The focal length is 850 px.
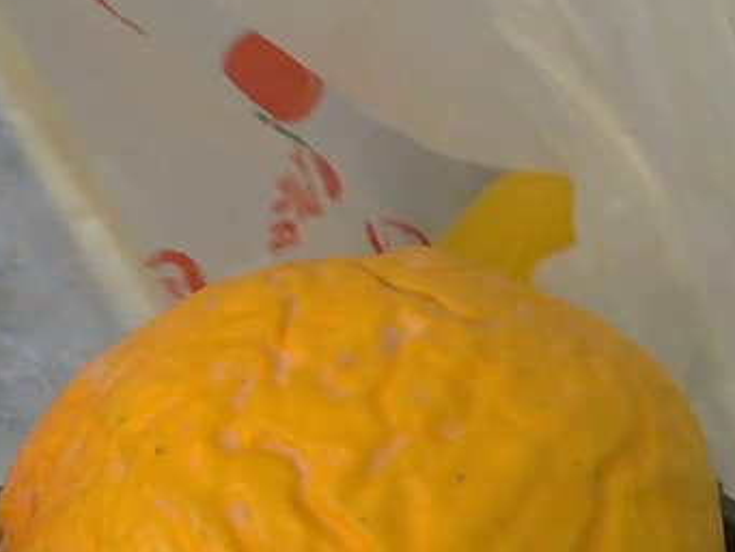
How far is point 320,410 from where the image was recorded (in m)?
0.071

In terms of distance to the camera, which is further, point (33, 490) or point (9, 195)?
point (9, 195)

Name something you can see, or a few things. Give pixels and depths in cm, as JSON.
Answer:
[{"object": "orange fake fruit", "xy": [361, 505], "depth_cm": 6.5}]

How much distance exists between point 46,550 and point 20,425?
12.70 inches

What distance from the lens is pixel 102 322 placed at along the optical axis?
0.382 m

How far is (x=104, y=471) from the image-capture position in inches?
2.87

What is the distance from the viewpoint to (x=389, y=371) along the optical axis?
0.242 feet

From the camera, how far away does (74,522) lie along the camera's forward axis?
0.072 metres

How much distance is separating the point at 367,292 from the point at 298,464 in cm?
2.1

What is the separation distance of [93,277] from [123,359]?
0.332m

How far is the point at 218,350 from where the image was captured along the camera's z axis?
0.078 m

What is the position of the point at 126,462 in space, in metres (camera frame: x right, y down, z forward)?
(-0.021, 0.016, 0.072)

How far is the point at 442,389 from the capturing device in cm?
7.2

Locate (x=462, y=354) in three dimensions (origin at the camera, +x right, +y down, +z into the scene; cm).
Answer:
(0.8, 0.7, 7.5)

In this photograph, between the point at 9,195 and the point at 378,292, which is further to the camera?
the point at 9,195

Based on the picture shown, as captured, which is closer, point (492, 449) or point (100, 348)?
point (492, 449)

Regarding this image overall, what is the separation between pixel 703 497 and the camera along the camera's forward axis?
0.078m
